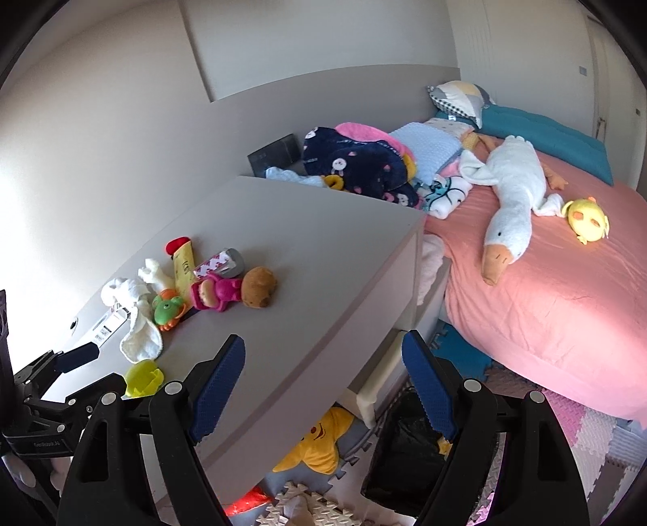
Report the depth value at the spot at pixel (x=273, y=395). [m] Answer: About 0.194 m from the camera.
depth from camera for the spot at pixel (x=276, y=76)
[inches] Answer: Roughly 20.9 in from the viewpoint.
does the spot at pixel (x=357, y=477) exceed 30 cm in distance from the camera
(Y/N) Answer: Y
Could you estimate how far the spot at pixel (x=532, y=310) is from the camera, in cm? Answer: Approximately 51.1 cm.
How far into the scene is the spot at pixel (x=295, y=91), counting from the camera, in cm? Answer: Approximately 59.6 cm.
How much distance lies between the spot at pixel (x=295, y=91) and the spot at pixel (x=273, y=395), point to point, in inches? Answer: That's roughly 30.1 in.
